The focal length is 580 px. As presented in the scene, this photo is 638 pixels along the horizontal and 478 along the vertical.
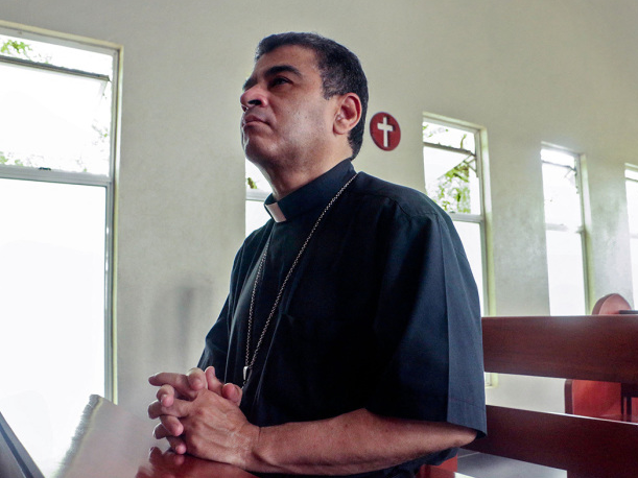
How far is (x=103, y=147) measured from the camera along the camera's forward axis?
3473 mm

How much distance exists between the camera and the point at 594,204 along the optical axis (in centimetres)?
635

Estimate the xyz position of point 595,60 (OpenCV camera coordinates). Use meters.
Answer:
(3.14, -2.03, 6.64)

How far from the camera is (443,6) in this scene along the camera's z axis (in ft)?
17.2

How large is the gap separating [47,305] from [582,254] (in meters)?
5.28

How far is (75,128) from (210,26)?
111cm

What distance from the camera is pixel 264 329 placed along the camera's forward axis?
1.27 m

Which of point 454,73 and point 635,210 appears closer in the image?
point 454,73

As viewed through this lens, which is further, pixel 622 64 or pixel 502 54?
pixel 622 64

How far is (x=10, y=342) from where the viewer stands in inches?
122

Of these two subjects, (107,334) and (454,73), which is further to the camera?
(454,73)

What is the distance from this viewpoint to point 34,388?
314 cm

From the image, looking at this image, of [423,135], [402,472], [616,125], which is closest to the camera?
[402,472]

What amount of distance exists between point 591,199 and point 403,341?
19.9ft

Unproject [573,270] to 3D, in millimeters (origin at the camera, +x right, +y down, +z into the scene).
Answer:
(2660, 333, 6111)

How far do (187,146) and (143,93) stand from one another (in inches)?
16.0

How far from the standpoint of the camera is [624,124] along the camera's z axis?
6.86 m

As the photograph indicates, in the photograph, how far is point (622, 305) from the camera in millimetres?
2721

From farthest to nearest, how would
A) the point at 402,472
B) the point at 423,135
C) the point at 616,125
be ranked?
the point at 616,125 > the point at 423,135 > the point at 402,472

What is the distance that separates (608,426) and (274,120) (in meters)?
1.00

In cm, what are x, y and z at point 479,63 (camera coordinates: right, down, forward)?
(150, -164, 545)

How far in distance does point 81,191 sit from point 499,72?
406 cm

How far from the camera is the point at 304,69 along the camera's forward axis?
145cm
